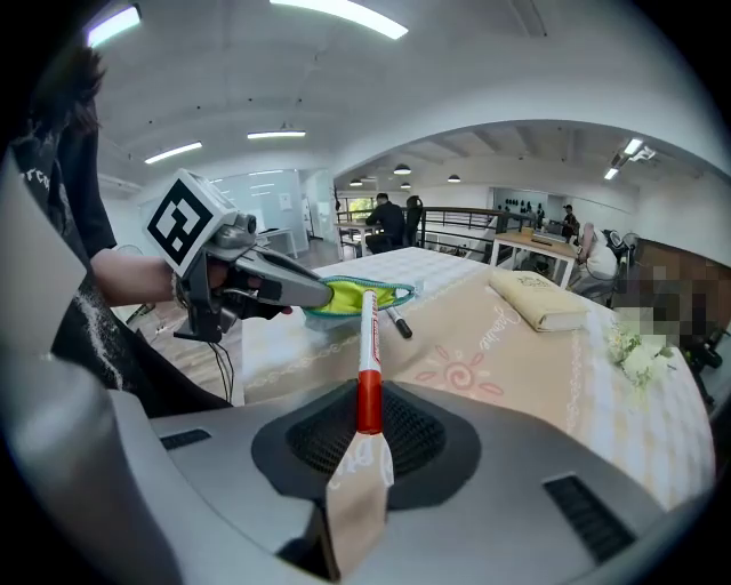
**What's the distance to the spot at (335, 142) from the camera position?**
around 12.4 ft

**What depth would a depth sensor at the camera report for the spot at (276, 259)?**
around 0.6 ft

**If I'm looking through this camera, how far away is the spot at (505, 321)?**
around 1.0 ft

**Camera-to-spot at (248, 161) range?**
around 10.3 ft

